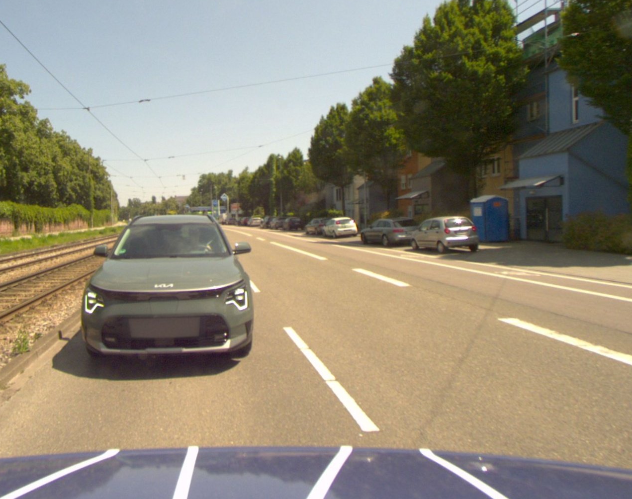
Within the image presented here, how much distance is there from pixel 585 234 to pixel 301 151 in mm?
50641

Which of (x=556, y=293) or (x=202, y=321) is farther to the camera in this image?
(x=556, y=293)

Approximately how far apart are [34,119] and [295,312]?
155 feet

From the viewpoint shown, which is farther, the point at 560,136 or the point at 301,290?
the point at 560,136

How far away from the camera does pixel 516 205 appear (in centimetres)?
2952

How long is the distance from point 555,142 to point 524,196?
2.65 m

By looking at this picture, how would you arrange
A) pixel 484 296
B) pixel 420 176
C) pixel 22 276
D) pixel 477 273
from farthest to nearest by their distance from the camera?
pixel 420 176 → pixel 477 273 → pixel 22 276 → pixel 484 296

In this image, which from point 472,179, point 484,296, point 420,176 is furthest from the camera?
point 420,176

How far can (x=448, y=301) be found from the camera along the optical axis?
9191 millimetres

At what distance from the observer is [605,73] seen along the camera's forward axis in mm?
18162

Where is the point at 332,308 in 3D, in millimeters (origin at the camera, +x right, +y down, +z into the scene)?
(156, 1006, 8295)

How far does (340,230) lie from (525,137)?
12.4 meters

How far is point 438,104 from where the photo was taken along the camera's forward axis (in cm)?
2591

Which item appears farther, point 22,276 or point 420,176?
point 420,176

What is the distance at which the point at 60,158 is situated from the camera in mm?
49240

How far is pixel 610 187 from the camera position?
22535 mm

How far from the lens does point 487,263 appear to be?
18311mm

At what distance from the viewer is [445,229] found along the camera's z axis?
68.1 feet

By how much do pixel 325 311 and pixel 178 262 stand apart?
2902 mm

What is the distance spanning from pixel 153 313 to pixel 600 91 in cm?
1892

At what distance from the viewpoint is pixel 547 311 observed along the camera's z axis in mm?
8658

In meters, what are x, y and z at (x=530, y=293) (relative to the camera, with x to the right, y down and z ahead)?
(4.08, 0.85, 10.84)

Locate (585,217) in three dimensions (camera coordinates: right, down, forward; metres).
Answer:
(9.12, -1.24, 19.53)
